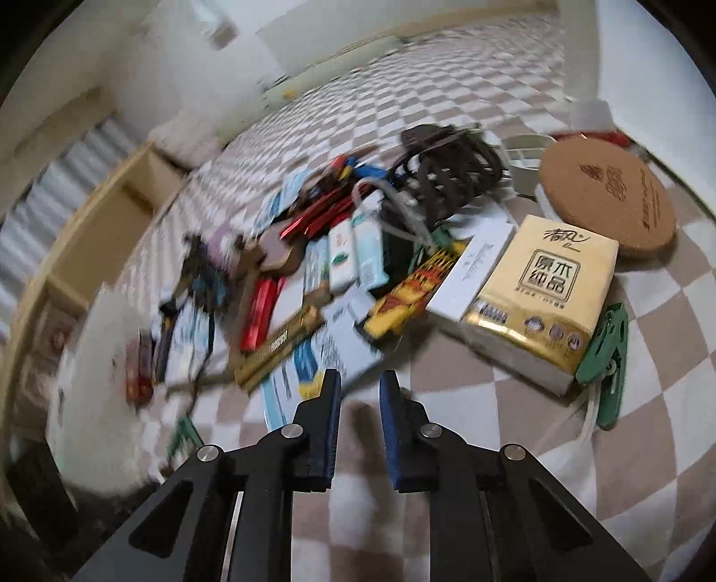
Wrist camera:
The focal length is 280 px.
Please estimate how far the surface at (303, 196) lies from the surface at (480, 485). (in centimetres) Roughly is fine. Roughly 27 cm.
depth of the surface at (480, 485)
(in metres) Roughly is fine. Roughly 0.06 m.
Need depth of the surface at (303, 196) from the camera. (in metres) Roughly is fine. Roughly 0.26 m.
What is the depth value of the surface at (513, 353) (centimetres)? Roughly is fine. Roughly 9 cm.
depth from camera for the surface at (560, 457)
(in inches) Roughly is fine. Roughly 3 in.
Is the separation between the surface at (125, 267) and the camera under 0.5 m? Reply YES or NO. NO.
